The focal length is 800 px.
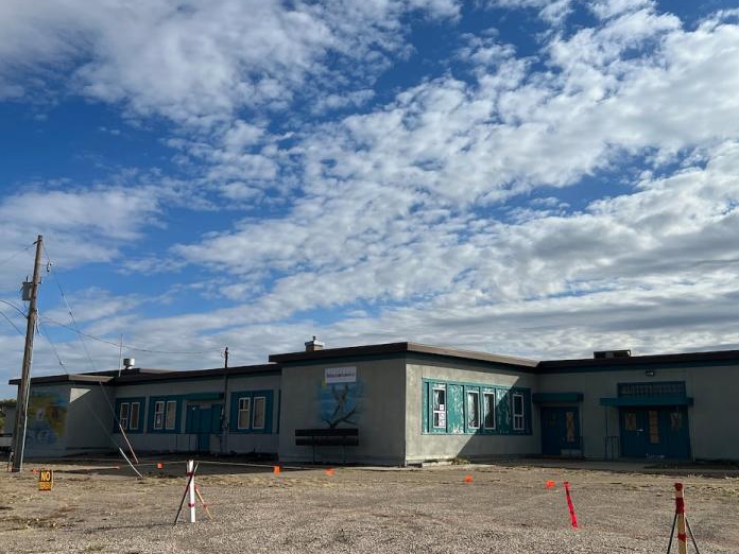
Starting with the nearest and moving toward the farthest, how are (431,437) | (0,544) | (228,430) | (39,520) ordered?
1. (0,544)
2. (39,520)
3. (431,437)
4. (228,430)

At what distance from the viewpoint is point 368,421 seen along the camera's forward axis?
1141 inches

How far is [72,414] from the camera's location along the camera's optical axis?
4235 cm

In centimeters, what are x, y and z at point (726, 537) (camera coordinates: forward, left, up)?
(1143, -516, -377)

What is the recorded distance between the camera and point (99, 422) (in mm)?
44081

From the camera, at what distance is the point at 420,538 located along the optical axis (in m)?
11.5

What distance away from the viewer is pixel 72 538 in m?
12.0

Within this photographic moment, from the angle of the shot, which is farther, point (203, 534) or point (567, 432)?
point (567, 432)

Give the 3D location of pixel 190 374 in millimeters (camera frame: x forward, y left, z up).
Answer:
(40206, 8828, -4818)

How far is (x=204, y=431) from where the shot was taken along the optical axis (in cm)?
3926

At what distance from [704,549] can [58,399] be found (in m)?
38.4

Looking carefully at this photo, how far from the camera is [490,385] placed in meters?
32.4

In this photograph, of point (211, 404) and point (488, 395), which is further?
point (211, 404)

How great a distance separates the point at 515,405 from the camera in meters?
33.6

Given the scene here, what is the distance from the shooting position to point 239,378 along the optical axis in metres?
38.1

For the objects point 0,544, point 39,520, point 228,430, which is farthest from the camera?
point 228,430

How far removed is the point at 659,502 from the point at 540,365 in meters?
19.0

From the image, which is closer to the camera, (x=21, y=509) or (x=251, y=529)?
(x=251, y=529)

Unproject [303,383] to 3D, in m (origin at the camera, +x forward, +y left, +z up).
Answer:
(31.53, 2.57, -4.18)

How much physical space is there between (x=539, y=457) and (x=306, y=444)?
10131 millimetres

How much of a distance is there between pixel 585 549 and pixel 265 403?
27.4 metres

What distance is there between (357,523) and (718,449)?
21.1 meters

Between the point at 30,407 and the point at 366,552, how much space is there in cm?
3816
